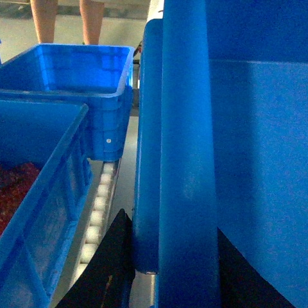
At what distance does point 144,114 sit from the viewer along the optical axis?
103 mm

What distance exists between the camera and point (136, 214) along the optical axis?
0.291ft

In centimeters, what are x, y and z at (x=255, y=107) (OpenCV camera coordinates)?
(10.1, -4.7, 26.5)

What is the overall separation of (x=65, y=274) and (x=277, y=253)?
319 mm

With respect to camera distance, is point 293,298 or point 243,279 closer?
point 243,279

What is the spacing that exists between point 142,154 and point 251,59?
0.239m

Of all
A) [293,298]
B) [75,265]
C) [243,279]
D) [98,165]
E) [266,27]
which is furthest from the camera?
[98,165]

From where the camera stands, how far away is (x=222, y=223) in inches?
9.21

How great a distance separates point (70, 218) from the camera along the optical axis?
44.3cm

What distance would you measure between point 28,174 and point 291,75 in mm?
479

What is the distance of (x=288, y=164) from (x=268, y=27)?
0.132 meters

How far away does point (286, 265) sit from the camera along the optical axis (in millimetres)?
217

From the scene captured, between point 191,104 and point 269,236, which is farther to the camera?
point 269,236

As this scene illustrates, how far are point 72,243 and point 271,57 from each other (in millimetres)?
404

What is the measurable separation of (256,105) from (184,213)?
8.93 inches

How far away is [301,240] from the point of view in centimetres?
22.6

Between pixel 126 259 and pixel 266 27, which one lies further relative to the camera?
pixel 266 27

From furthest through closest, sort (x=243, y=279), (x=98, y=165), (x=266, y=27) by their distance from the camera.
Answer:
(x=98, y=165) > (x=266, y=27) > (x=243, y=279)

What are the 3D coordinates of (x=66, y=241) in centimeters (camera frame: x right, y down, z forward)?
(-14.3, 14.2, 41.3)

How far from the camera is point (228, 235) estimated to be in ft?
0.749

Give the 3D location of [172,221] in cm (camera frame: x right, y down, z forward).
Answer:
(0.5, 1.8, 7.0)

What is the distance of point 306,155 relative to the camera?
0.251m

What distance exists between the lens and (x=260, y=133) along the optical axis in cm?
25.6
